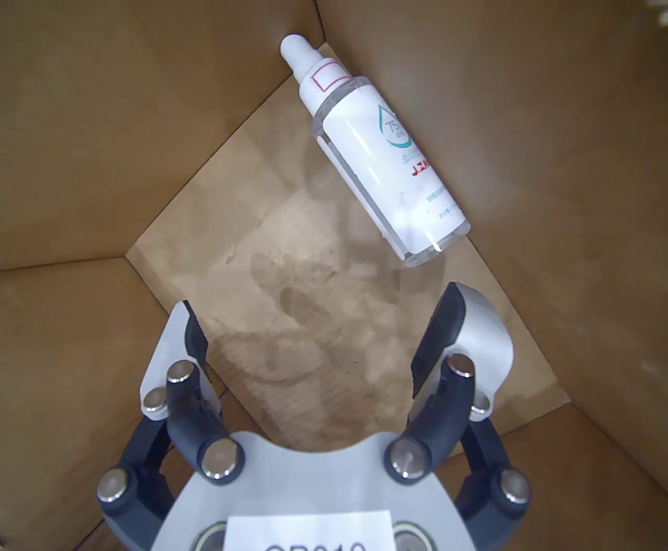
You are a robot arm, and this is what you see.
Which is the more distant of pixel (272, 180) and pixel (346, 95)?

Looking at pixel (272, 180) and pixel (346, 95), the one further back is pixel (272, 180).

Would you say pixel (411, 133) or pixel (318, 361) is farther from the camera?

Measured from the camera, the farther of pixel (411, 133) and pixel (318, 361) is pixel (318, 361).

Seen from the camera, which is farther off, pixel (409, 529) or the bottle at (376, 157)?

Of pixel (409, 529) and the bottle at (376, 157), the one farther from the camera is the bottle at (376, 157).

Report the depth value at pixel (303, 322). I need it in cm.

The z-distance from the camera to pixel (303, 322) is 19.0 cm.

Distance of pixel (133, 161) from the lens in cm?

The camera's distance to pixel (133, 161) comes out to 13.4 cm.

